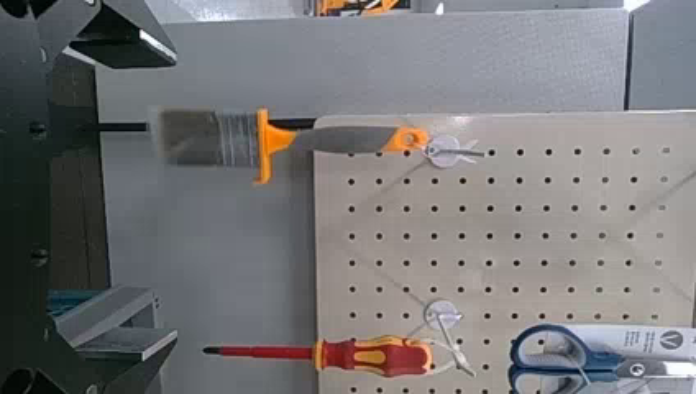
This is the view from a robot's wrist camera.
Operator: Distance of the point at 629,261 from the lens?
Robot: about 14.5 inches
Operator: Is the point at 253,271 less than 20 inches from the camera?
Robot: yep
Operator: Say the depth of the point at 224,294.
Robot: about 16.6 inches
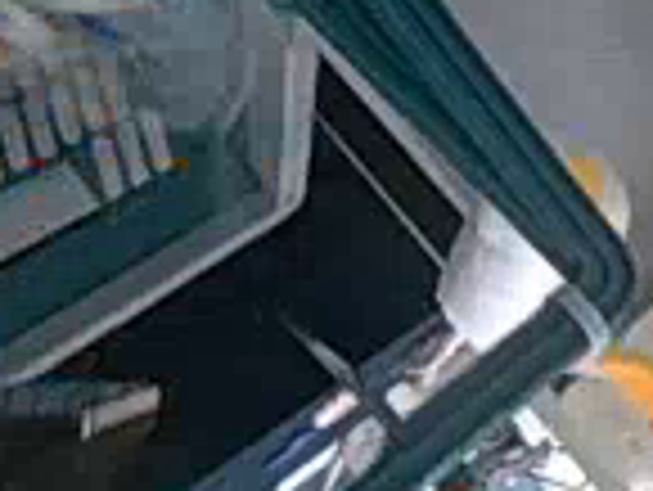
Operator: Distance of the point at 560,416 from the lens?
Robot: about 20.5 inches
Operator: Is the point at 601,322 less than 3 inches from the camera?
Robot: nope
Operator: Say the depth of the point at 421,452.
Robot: about 7.2 inches
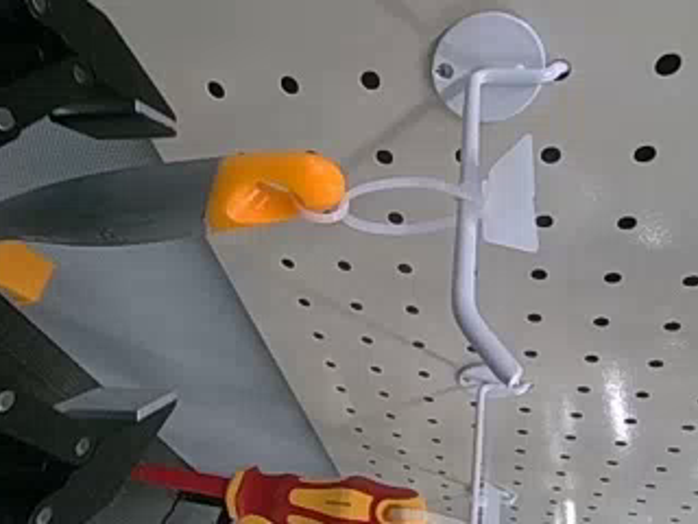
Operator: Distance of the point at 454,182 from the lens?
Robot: about 6.8 inches
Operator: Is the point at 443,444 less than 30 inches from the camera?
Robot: yep
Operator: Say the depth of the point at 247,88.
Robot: about 6.6 inches
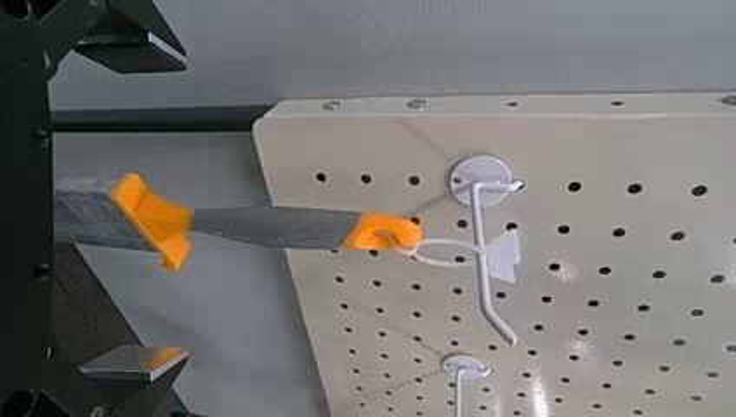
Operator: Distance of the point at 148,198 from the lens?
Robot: about 7.4 inches
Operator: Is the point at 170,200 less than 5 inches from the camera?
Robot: nope
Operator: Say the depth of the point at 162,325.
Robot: about 17.1 inches
